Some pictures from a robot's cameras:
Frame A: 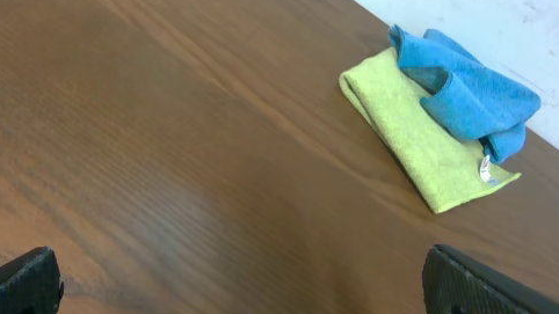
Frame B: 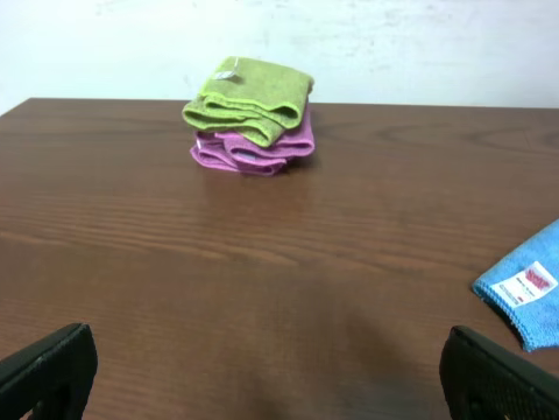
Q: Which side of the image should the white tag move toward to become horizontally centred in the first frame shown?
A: left
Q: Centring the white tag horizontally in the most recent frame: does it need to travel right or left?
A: left
